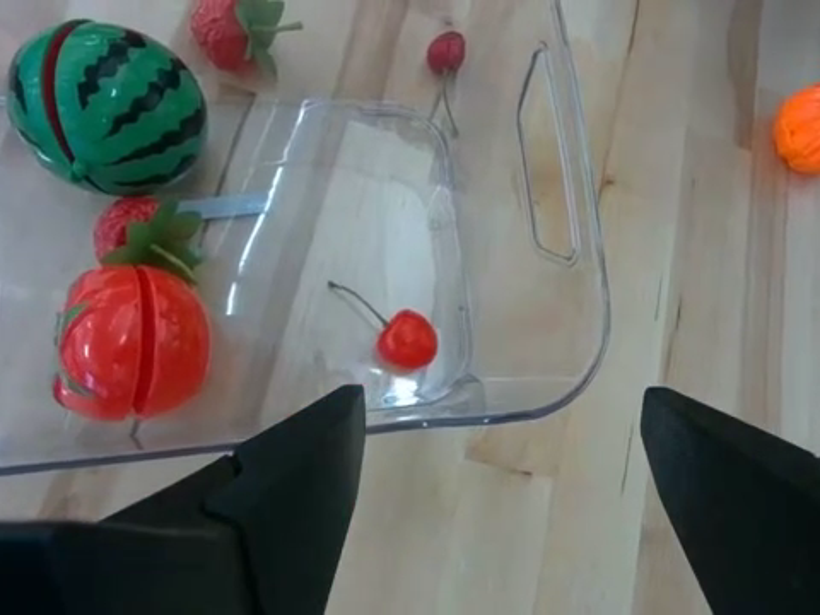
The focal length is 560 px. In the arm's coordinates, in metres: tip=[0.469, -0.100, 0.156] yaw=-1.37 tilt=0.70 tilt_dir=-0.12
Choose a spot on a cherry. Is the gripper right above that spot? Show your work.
Cherry: pixel (405, 342)
Spot straight below the gripper: (397, 452)
Error right in the picture ≈ -0.001 m
Error up in the picture ≈ 0.043 m
Picture right, in the arm's axes = (cos(yaw), sin(yaw)) = (cos(-1.37), sin(-1.37)) = (0.199, -0.980)
Picture up, in the arm's axes = (-sin(yaw), cos(yaw)) = (0.980, 0.199)
Move = error right * picture right + error up * picture up = -0.001 * (0.199, -0.980) + 0.043 * (0.980, 0.199) = (0.042, 0.010) m
New position = tip + move = (0.469, -0.100) + (0.042, 0.010) = (0.511, -0.090) m
Length of the move = sqrt(0.042^2 + 0.010^2) = 0.043 m
Lined up (within 0.02 m)? 0.043 >= 0.02, so no
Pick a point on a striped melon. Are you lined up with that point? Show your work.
Striped melon: pixel (106, 105)
Spot straight below the gripper: (397, 452)
Error right in the picture ≈ -0.112 m
Error up in the picture ≈ 0.106 m
Picture right, in the arm's axes = (cos(yaw), sin(yaw)) = (cos(-1.37), sin(-1.37)) = (0.199, -0.980)
Picture up, in the arm's axes = (-sin(yaw), cos(yaw)) = (0.980, 0.199)
Move = error right * picture right + error up * picture up = -0.112 * (0.199, -0.980) + 0.106 * (0.980, 0.199) = (0.082, 0.131) m
New position = tip + move = (0.469, -0.100) + (0.082, 0.131) = (0.551, 0.031) m
Length of the move = sqrt(0.082^2 + 0.131^2) = 0.155 m
Lined up (within 0.02 m)? 0.155 >= 0.02, so no
